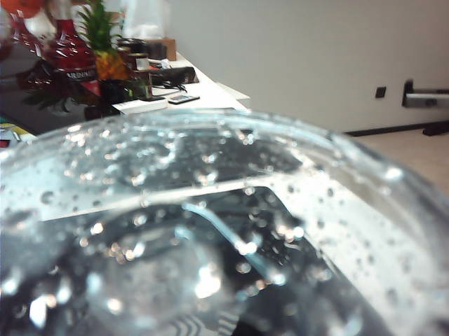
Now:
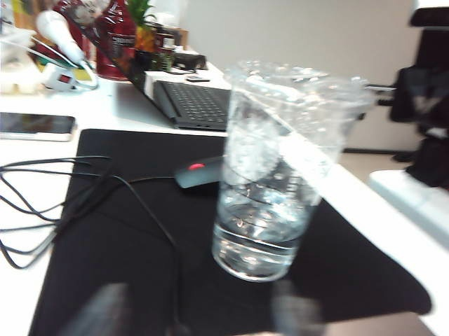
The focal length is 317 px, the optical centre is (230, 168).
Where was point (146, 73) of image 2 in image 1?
[116, 107]
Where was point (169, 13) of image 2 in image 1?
[151, 24]
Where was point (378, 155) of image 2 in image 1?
[405, 131]
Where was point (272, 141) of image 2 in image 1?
out of view
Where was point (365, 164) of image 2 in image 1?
[393, 145]
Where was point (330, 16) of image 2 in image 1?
out of view
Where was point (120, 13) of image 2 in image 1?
[72, 43]
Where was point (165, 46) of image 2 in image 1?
[139, 68]
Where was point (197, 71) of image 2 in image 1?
[185, 86]
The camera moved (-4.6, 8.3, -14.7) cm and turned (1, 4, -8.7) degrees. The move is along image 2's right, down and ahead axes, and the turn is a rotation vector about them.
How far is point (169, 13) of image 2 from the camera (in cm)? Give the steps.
In image 1: (151, 24)
Lens distortion: small
Without the rotation = (151, 24) rotated by (-1, -4, 8.7) degrees = (151, 16)
Shift in x = 151 - 169 = -18 px
Pixels from centre = 151 - 230 = -79 px
Depth = (focal length * move right - pixels from centre * move ahead) / shift = (317 * (-4.6) - (-79) * (-14.7)) / (-18) = (-1458.2 - 1161.3) / (-18) = -2619.5 / (-18) = 145.5 cm
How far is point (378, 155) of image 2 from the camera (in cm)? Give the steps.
In image 1: (405, 131)
Lens distortion: small
Without the rotation = (405, 131) rotated by (-1, -4, 8.7) degrees = (380, 162)
Shift in y = 162 - 155 = 7 px, too small to triangulate
Depth by eye: about 336.3 cm
